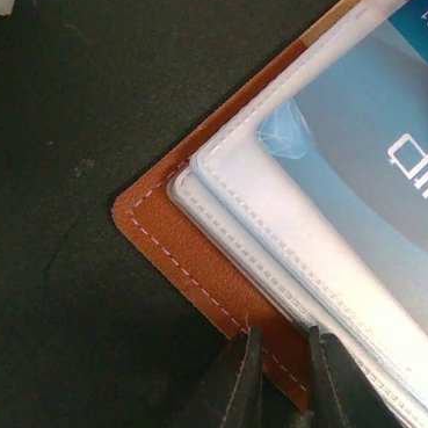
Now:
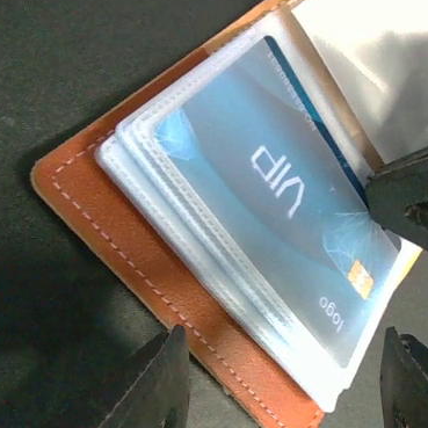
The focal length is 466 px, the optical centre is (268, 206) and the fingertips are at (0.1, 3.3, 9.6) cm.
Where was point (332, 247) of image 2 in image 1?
out of view
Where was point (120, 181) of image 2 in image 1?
[195, 216]
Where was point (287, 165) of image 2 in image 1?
out of view
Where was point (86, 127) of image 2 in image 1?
[169, 152]
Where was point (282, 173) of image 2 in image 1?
out of view
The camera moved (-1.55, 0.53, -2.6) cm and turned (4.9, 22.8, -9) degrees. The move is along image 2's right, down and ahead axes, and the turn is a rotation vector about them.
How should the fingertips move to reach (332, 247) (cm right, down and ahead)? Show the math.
Match in image 1: out of view, so can't triangulate
Depth ≈ 14.7 cm
Right of the camera = (x − centre x) × depth / focal length = (332 − 268) × 14.7 / 466 = 2.0 cm
Down from the camera = (y − centre y) × depth / focal length = (247 − 206) × 14.7 / 466 = 1.3 cm
From the fingertips = (right, down, depth) − fingertips = (2.0, 1.3, 14.7) − (0.1, 3.3, 9.6) = (1.9, -2.0, 5.1) cm
Is that point where the fingertips would close? no
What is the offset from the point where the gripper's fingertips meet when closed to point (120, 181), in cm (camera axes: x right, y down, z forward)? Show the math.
Match in image 1: (195, 216)
Lens distortion: small
Corrected for the turn = (195, 216) rotated by (-4.9, -22.8, 9) degrees = (-24, 231)
Shift in x = -24 − 120 = -144 px
Pixels from centre = -24 − 268 = -292 px
Depth = (focal length × move right − pixels from centre × move ahead) / shift = (466 × (-1.55) − (-292) × (-2.6)) / (-144) = (-722.3 − 759.2) / (-144) = -1481.5 / (-144) = 10.3 cm
Right of the camera = (x − centre x) × depth / focal length = (120 − 268) × 10.3 / 466 = -3.3 cm
Down from the camera = (y − centre y) × depth / focal length = (181 − 206) × 10.3 / 466 = -0.6 cm
From the fingertips = (right, down, depth) − fingertips = (-3.3, -0.6, 10.3) − (0.1, 3.3, 9.6) = (-3.4, -3.9, 0.7) cm
Is that point where the fingertips would close? no
